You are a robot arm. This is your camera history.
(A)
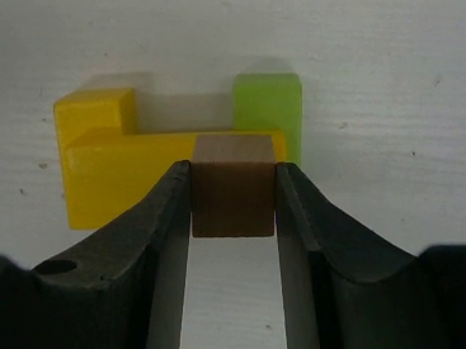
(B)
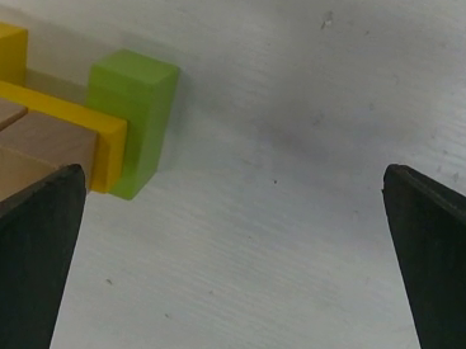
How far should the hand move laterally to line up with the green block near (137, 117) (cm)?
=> left 3.5 centimetres
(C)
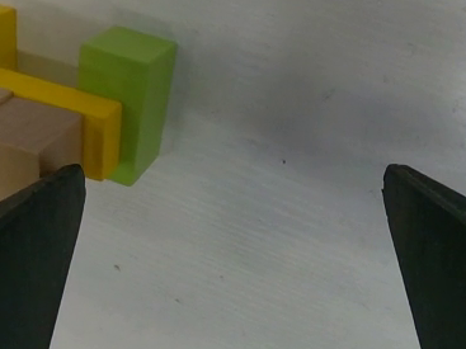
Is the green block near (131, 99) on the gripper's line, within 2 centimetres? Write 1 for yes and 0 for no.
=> 0
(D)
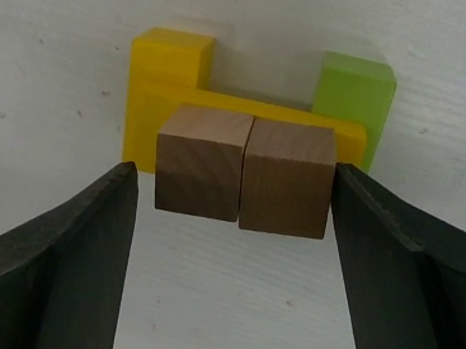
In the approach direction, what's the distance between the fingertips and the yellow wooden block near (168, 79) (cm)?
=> roughly 3.3 centimetres
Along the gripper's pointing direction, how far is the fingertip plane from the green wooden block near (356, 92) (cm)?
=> roughly 2.5 centimetres
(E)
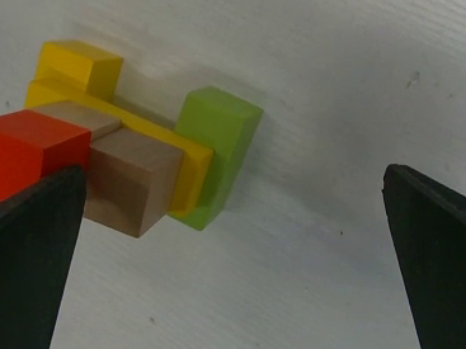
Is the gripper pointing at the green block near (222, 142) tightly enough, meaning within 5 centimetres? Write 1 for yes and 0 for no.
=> 1
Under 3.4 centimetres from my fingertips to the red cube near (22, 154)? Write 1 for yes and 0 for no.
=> 0
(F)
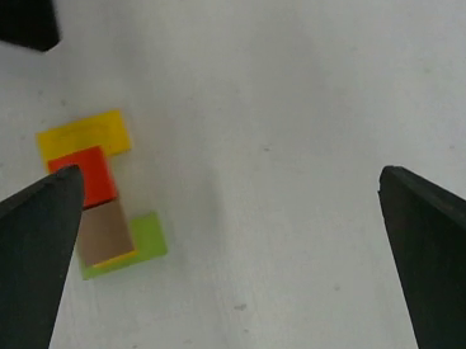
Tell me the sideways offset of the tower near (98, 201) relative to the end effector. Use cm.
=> left 6.3 centimetres
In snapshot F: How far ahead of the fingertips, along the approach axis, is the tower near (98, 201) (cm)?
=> roughly 2.8 centimetres
